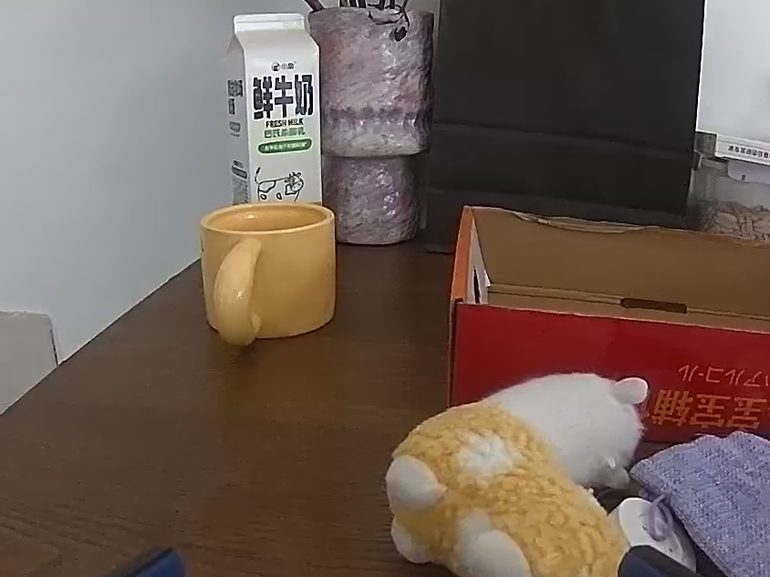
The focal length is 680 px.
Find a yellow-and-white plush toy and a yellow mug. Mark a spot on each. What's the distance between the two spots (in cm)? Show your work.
Yellow-and-white plush toy: at (516, 497), depth ≈ 21.8 cm
Yellow mug: at (270, 273), depth ≈ 43.4 cm
Gap across the image ≈ 16.4 cm
Depth gap = 43.4 - 21.8 = 21.6 cm
Straight-line distance = √(gap across the image² + depth gap²) = √(16.4² + 21.6²) = 27.1 cm
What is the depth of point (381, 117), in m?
0.608
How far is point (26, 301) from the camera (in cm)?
89.7
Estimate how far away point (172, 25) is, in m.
0.700
